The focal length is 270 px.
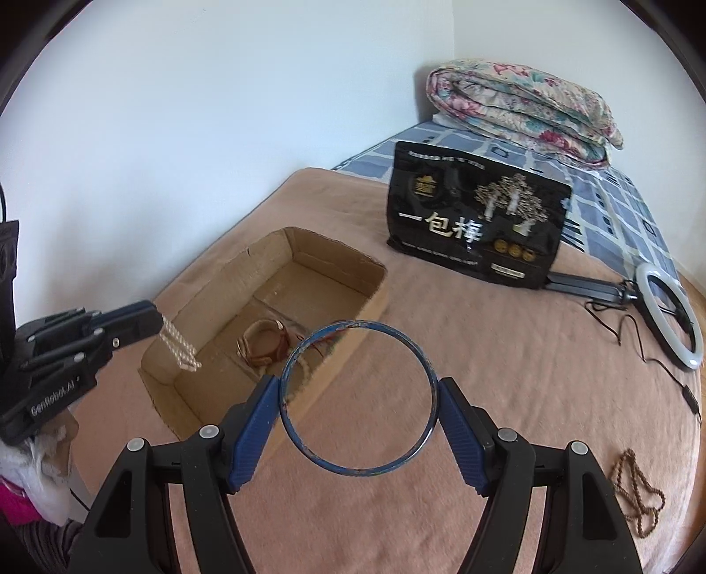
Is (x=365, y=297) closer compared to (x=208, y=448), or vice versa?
(x=208, y=448)

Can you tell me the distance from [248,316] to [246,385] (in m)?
0.09

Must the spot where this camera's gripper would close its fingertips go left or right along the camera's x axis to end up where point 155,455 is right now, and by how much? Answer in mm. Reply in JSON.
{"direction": "left", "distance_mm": 66}

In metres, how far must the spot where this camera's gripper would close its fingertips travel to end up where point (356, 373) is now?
0.15

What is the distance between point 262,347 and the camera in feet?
0.96

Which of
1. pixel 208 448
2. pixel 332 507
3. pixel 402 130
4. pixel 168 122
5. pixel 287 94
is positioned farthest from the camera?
pixel 402 130

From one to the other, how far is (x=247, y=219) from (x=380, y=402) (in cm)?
40.2

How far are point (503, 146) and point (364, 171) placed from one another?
0.54 metres

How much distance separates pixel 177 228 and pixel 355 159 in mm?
474

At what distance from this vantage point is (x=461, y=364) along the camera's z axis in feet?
0.88

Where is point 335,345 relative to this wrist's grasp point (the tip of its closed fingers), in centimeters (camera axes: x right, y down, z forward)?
(-1.8, -0.5, 9.4)

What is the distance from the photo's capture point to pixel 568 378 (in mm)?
236

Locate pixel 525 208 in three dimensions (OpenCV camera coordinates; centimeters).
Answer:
(20.8, -12.1, 26.9)

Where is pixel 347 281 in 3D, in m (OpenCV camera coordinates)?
(-0.009, -0.031, 0.334)

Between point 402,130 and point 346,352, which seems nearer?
point 346,352

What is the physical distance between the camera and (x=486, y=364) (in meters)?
0.26

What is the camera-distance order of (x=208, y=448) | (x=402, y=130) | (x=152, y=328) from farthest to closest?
1. (x=402, y=130)
2. (x=152, y=328)
3. (x=208, y=448)

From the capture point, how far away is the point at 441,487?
0.19 metres

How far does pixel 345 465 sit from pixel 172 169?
46.9 centimetres

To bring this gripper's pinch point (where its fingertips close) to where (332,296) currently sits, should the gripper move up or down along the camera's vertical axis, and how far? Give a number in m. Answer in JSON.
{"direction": "up", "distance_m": 0.049}

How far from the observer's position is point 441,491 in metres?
0.19

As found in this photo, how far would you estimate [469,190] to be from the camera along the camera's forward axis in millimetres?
291

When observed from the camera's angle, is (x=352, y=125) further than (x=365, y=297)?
Yes

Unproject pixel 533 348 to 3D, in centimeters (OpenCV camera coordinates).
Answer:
(20.8, 4.9, 26.6)

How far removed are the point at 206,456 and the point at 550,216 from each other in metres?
0.38

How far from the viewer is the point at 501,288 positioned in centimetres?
32.4

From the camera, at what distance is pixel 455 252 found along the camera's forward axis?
0.34m
